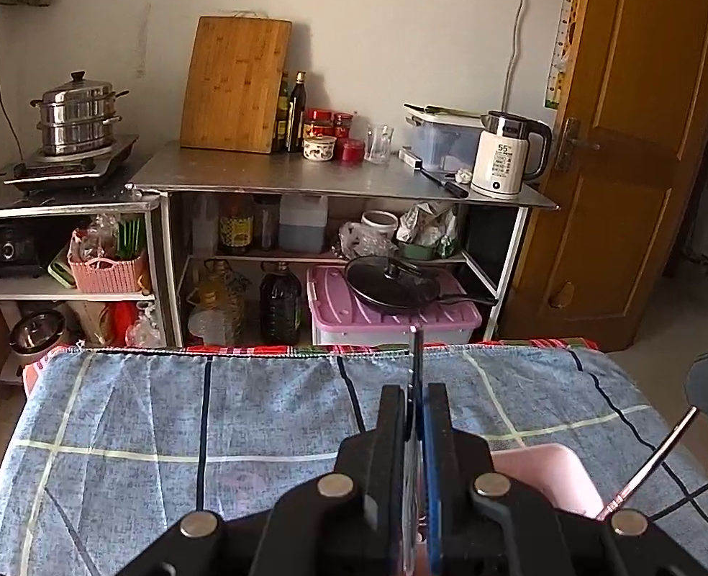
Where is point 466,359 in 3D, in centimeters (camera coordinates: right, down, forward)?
(14.4, 9.3, 55.5)

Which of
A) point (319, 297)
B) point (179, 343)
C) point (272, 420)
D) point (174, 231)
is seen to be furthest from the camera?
point (319, 297)

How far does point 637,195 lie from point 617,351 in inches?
31.77

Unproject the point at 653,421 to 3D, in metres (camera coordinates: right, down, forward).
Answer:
(0.385, 0.178, 0.463)

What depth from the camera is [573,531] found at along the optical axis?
66 mm

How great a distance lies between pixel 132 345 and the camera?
1.340m

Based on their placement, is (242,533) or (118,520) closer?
(242,533)

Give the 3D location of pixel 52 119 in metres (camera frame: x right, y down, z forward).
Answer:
(-0.842, -0.445, 0.941)

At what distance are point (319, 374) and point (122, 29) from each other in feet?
4.442

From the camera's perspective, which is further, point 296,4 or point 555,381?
point 296,4

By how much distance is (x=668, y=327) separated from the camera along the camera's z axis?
2.087m

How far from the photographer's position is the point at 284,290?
1564 millimetres

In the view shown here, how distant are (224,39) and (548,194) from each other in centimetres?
116.8

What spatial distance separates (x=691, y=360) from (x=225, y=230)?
89.62 inches

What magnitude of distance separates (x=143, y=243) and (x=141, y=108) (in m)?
0.539

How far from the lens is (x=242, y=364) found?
1.655 ft

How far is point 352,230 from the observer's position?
1.506m

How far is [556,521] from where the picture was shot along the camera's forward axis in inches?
2.55

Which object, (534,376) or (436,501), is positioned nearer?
(436,501)

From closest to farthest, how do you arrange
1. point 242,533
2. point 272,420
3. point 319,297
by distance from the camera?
point 242,533
point 272,420
point 319,297

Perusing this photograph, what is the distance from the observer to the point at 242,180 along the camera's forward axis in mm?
1100

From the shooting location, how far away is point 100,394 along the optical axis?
42.5cm

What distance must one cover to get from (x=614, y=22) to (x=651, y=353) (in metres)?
1.587
